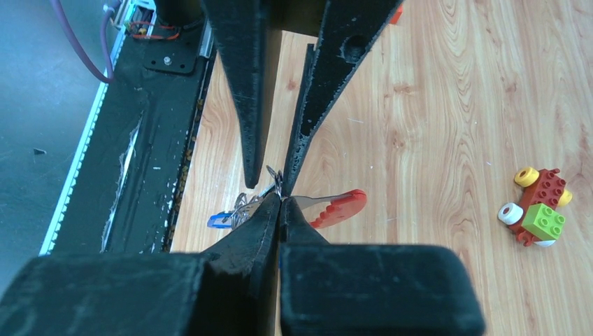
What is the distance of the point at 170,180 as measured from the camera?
1.228 ft

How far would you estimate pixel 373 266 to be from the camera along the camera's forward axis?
0.03m

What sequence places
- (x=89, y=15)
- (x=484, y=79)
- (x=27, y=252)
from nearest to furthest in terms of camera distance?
(x=27, y=252) < (x=89, y=15) < (x=484, y=79)

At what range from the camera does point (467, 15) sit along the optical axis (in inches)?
20.37

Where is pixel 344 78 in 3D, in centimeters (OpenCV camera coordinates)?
(1.7, -2.9, 9.9)

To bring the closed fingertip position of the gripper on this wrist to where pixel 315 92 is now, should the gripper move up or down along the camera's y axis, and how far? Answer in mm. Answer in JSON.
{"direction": "up", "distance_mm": 44}

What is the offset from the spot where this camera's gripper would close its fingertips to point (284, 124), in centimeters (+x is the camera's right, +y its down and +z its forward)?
(-0.7, -7.5, 26.5)

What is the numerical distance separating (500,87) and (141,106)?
21.23 inches

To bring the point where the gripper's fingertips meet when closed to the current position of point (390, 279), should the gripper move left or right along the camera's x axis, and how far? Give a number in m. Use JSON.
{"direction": "right", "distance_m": 0.016}

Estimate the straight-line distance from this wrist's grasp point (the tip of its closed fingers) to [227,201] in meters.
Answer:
0.24

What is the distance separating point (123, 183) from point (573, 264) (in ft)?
1.92

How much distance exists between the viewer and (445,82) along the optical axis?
1.526ft

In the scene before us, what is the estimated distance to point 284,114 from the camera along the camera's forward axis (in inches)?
16.52

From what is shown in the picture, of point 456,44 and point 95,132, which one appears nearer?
point 95,132

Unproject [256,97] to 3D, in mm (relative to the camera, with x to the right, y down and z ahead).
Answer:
(-13, -24, 107)

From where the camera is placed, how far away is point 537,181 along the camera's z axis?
15.61 inches

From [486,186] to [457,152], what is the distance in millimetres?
60

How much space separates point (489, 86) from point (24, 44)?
68.6cm

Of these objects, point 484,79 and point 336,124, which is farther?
point 484,79

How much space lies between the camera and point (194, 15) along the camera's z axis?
0.43 m

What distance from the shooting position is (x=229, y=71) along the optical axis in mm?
102

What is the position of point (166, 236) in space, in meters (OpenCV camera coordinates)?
(-0.152, 0.083, 0.356)

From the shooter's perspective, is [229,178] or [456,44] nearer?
[229,178]

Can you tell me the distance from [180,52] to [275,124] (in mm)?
174

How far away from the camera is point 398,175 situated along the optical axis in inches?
16.03

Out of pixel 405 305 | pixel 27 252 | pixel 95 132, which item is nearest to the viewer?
pixel 405 305

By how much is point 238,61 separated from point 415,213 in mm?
356
